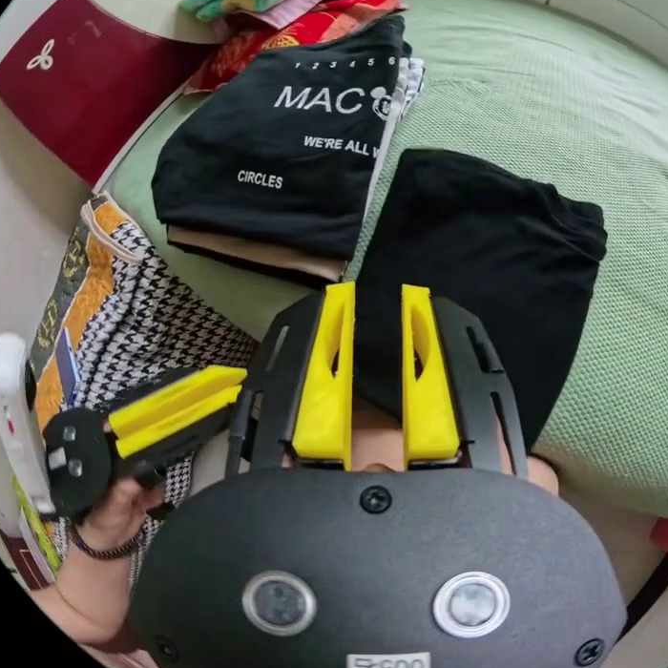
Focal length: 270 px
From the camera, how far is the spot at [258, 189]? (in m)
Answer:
0.250
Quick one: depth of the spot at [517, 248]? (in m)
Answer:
0.214
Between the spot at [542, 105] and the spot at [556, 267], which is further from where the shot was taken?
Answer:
spot at [542, 105]
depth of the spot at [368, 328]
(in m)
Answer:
0.269
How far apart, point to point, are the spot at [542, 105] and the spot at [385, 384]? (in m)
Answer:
0.483
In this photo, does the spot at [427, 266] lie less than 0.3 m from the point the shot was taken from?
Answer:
Yes
